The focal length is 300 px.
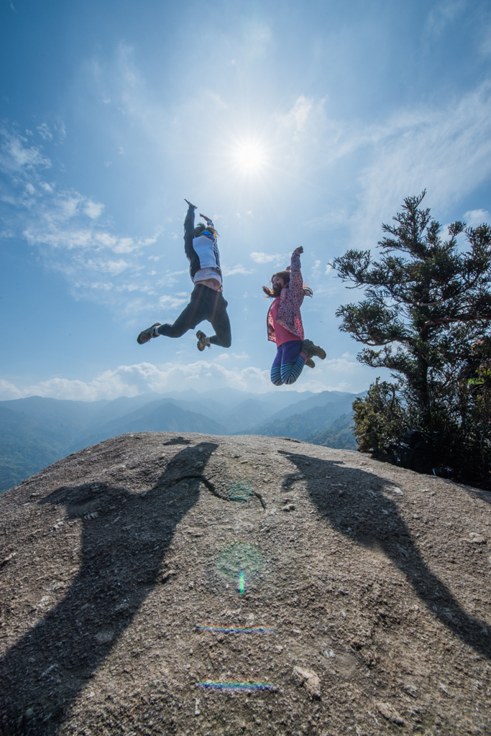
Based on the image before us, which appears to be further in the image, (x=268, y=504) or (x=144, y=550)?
(x=268, y=504)

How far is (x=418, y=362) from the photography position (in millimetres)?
6391

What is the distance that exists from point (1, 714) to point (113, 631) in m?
0.61

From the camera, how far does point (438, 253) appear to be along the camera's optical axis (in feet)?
23.0

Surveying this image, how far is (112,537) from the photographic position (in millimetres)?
2912

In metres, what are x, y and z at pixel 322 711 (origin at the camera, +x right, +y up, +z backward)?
(0.39, -1.72, -1.49)

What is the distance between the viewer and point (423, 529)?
2887 mm

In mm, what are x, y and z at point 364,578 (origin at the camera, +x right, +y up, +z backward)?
(907, -1608, -2273)

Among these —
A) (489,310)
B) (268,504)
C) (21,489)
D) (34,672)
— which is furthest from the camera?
(489,310)

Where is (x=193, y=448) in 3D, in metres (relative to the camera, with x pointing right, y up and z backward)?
(-0.83, -1.30, -4.78)

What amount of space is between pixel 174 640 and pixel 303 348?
4953 mm

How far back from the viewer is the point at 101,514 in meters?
3.33

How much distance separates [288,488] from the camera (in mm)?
3535

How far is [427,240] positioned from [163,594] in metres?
9.73

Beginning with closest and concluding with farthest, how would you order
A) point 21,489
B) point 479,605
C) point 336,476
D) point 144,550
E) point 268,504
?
point 479,605 < point 144,550 < point 268,504 < point 336,476 < point 21,489

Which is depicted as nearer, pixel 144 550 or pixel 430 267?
pixel 144 550

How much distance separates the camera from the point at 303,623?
1957mm

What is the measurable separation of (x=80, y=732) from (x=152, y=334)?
5.63 m

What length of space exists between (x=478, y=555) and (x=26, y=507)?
196 inches

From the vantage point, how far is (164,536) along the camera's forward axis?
2844mm

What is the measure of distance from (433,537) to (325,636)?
1.56 m

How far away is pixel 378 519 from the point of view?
2998 millimetres

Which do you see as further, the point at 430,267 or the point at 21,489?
the point at 430,267
